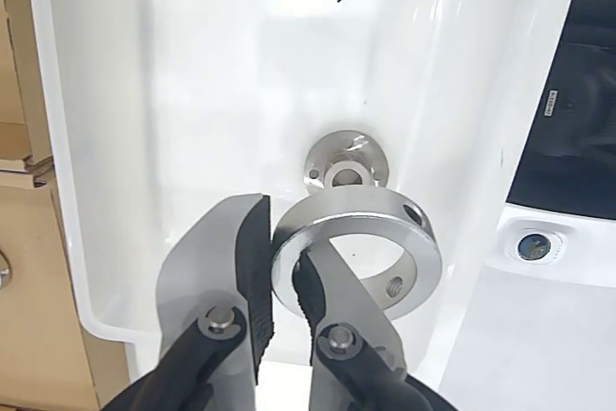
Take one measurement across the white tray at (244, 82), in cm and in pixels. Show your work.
Physical span ≈ 21.7 cm
Endpoints: (43, 82), (543, 82)
Span in the image = 543 - 43 = 500 px
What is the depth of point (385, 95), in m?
0.254
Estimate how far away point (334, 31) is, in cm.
24.0
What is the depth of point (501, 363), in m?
1.218
